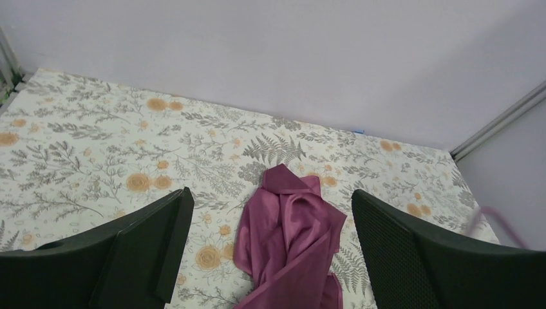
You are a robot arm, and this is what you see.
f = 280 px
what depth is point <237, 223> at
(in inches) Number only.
19.7
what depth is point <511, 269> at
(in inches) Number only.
1.9
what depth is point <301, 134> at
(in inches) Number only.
27.6
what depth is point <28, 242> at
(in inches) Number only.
15.1
